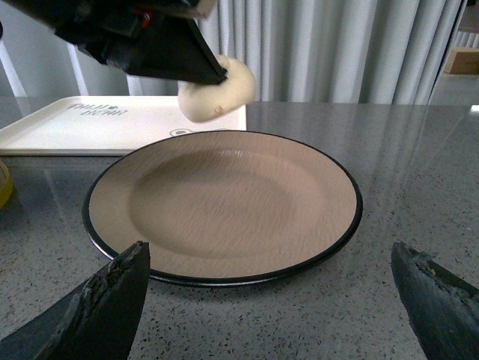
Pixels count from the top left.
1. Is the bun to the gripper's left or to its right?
left
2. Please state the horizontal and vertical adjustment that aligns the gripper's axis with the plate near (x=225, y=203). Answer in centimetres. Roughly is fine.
left: 2 cm, down: 9 cm
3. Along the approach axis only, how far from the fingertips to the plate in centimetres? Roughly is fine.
16 cm
